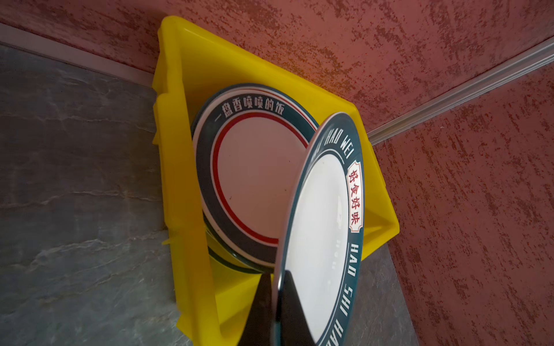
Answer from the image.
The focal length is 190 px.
So how far is pixel (315, 166) from pixel (352, 297)?
(a) 11.0 in (b) 21.5 in (c) 5.7 in
c
How far does pixel (280, 102) lie from the point of view of this shot?
(a) 9.7 in (b) 5.5 in
a
From the camera, how far is pixel (99, 286)?
(a) 3.3 in (b) 6.2 in
b
Camera distance of pixel (315, 166)?
(a) 5.9 in (b) 3.3 in
a
In this image, which is closer: pixel (442, 79) or pixel (352, 297)?
(a) pixel (442, 79) (b) pixel (352, 297)
b
Say which is nearer to the lens: pixel (159, 328) or pixel (170, 146).
(a) pixel (159, 328) (b) pixel (170, 146)
b
How much is the distance from pixel (170, 146) to pixel (280, 102)?
(a) 2.9 in (b) 6.0 in (c) 4.2 in
b
How far is pixel (159, 328) located from pixel (442, 79)?
(a) 13.0 in (b) 24.7 in
b
